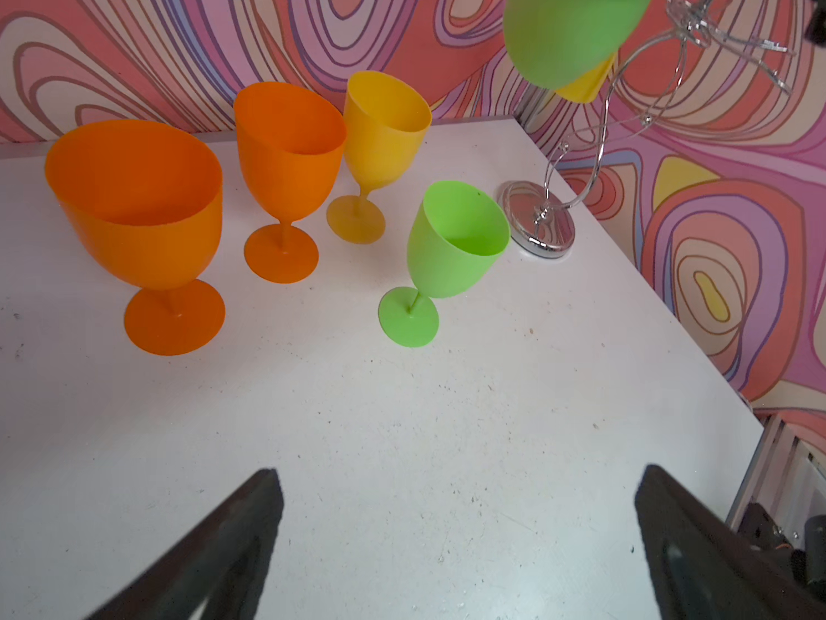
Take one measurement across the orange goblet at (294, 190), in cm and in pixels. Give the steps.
Physical size: about 18.6 cm
Edge pixels: (287, 83), (301, 279)
Size in the image = sqrt((301 - 287)^2 + (279 - 83)^2) = 196 px
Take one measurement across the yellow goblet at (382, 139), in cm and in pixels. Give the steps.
Physical size: about 18.5 cm
Edge pixels: (366, 243), (393, 77)
Size in the image = sqrt((393 - 366)^2 + (243 - 77)^2) = 168 px
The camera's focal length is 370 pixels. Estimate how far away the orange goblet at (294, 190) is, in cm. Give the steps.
Distance = focal length * physical size / size in the image = 370 * 18.6 / 196 = 35.1 cm
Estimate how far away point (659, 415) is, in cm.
53.0
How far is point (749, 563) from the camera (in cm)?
6.5
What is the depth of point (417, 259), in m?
0.330
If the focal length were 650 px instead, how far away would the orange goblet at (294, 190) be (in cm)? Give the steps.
Distance = focal length * physical size / size in the image = 650 * 18.6 / 196 = 61.7 cm
